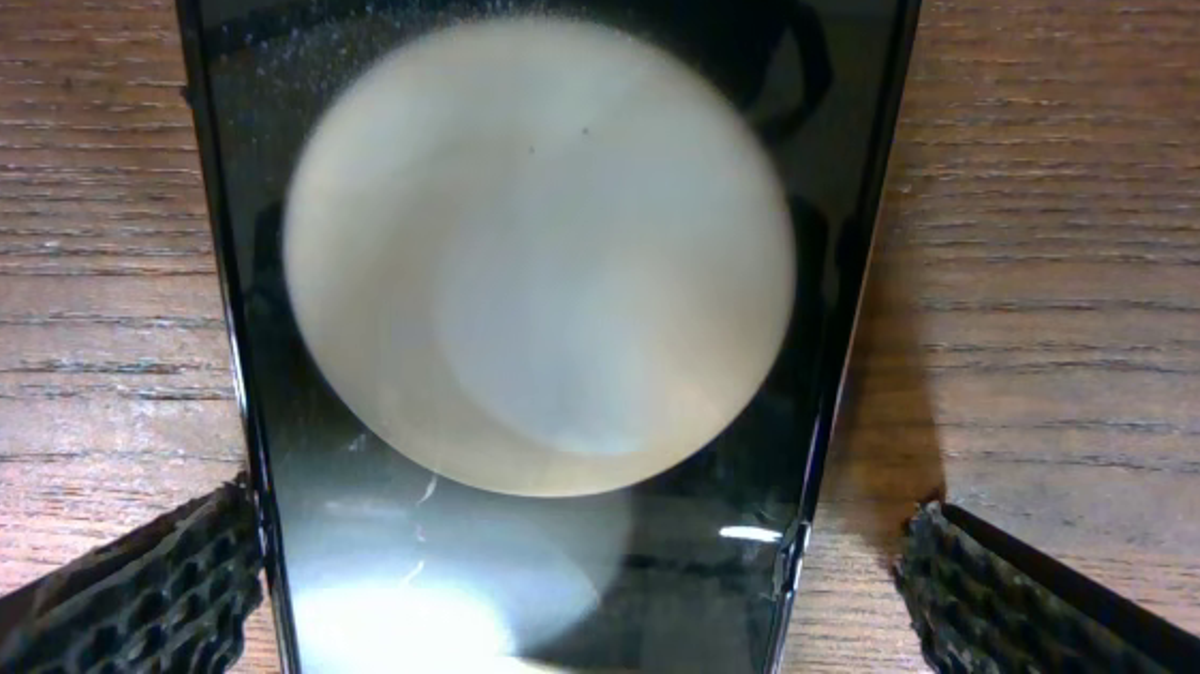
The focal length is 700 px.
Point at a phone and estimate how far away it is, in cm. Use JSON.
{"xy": [437, 576], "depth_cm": 9.9}
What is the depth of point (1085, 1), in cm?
7.3
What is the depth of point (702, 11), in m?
0.072
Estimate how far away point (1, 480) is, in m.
0.098
